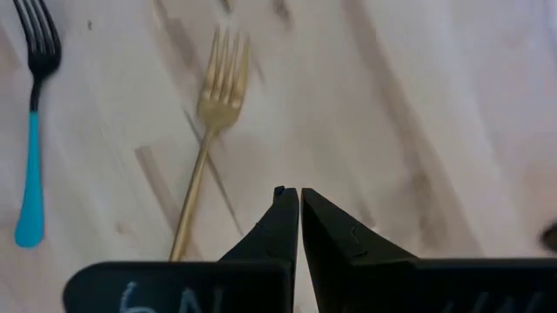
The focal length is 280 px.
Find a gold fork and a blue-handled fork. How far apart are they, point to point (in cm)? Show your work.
Gold fork: pixel (209, 113), depth ≈ 18.3 cm
Blue-handled fork: pixel (32, 149), depth ≈ 19.0 cm
Gap in the image plane ≈ 12.5 cm
Depth gap = 19.0 − 18.3 = 0.7 cm
Straight-line distance = √(gap in the image plane² + depth gap²) = √(12.5² + 0.7²) = 12.5 cm
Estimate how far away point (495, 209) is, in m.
0.18
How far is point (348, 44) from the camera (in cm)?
17.5
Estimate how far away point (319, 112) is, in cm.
18.1
